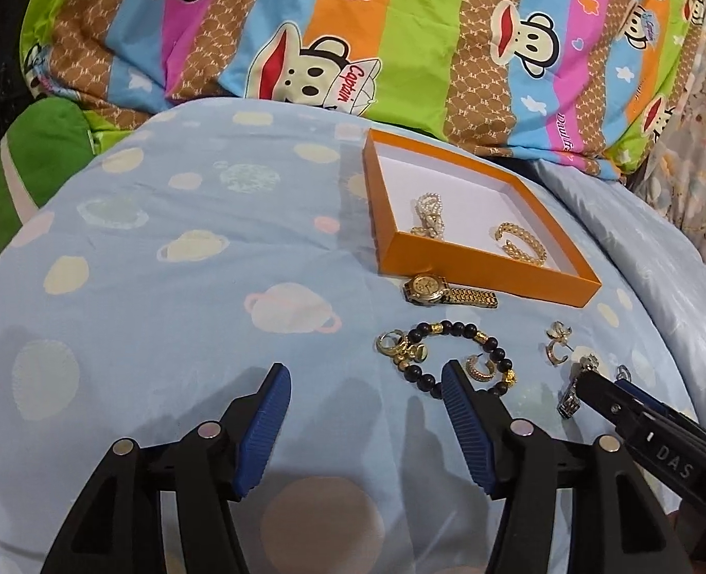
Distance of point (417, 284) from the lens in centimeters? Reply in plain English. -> That's 19.6 cm.
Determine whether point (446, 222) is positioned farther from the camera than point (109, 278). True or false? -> True.
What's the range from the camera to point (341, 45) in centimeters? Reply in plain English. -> Its depth is about 42.4 cm.
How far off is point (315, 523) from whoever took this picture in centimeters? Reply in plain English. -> I'd estimate 9.6 cm.
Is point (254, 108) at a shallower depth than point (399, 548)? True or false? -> False.
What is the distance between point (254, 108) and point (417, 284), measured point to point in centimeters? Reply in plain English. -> roughly 35.2 cm
